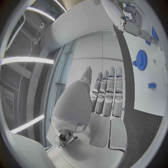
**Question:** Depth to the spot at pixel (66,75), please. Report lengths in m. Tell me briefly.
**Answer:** Close to 1.79 m.

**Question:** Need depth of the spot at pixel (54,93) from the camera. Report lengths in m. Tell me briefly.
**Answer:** Close to 1.77 m.

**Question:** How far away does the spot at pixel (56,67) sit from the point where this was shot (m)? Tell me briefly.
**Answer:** 1.78 m, roughly.

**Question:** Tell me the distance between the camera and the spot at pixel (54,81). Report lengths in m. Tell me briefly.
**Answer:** 1.73 m from the camera.

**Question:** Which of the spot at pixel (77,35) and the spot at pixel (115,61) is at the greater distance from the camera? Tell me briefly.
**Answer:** Probably the spot at pixel (77,35).

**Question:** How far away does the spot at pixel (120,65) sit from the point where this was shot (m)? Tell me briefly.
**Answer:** Somewhere near 0.89 m.

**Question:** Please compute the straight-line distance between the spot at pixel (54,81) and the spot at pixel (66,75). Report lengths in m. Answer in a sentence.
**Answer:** The distance is about 0.58 m.

